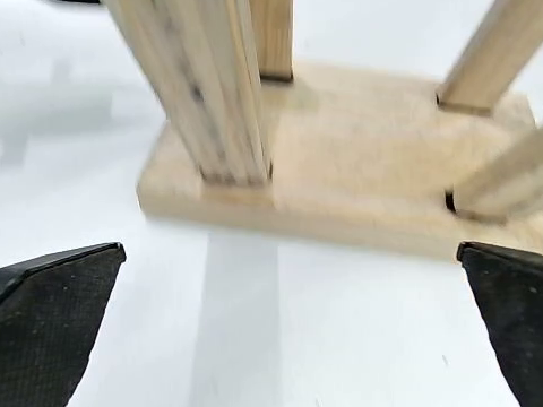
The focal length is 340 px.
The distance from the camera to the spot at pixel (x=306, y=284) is 0.186 meters.
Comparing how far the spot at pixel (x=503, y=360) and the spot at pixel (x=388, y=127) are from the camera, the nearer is the spot at pixel (x=503, y=360).
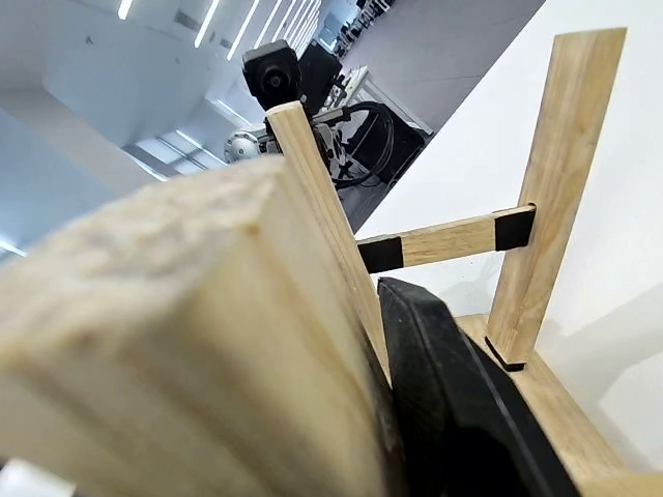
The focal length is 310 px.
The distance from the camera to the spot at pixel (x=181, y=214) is 0.063 meters.
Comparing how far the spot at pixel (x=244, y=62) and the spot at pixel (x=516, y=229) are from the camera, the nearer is the spot at pixel (x=516, y=229).
